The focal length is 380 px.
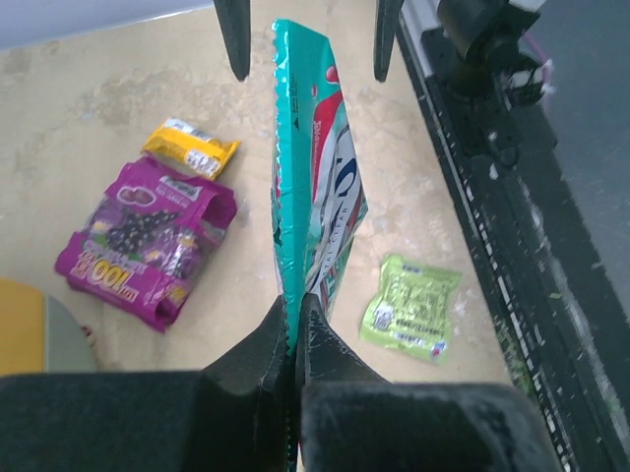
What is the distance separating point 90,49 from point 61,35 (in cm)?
10.4

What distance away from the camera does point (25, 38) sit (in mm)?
616

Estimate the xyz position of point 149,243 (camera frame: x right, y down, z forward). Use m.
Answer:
(-0.175, 0.004, 0.390)

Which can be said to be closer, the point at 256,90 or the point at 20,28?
the point at 256,90

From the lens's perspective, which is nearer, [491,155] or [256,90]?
[491,155]

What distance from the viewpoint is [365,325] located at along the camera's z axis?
40.5cm

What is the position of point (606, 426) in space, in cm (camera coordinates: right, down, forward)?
(27.4, 17.9, 36.2)

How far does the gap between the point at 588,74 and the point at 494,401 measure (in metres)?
0.607

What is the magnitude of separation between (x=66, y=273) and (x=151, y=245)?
9.9 cm

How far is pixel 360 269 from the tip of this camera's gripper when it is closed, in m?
0.291

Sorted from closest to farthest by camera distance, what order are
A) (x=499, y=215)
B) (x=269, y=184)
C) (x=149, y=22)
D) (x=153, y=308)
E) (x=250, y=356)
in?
(x=250, y=356), (x=153, y=308), (x=499, y=215), (x=269, y=184), (x=149, y=22)

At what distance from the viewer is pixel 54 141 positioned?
0.521 m

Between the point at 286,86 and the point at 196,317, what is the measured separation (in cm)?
38.2

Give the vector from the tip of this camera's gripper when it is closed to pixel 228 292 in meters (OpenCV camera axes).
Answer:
(-0.096, 0.036, 0.288)

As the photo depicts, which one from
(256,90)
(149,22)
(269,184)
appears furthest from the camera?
(149,22)

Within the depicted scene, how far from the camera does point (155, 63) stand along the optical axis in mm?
551

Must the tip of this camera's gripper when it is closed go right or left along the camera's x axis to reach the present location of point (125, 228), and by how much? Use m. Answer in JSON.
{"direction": "left", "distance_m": 0.197}

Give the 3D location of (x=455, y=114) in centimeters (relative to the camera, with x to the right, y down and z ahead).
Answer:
(16.9, -15.7, 47.7)

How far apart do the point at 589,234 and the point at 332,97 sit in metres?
0.424

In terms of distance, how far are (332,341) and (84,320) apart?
443mm

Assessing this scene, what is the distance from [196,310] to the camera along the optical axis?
432 millimetres

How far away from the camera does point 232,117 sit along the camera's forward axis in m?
0.512

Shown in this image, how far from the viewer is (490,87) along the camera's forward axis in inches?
18.09

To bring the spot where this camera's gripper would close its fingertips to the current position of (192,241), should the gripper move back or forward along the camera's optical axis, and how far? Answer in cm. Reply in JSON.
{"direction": "forward", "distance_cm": 24.8}

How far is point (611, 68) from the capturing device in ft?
1.601

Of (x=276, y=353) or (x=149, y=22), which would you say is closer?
(x=276, y=353)

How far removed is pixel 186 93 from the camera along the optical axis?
20.85 inches
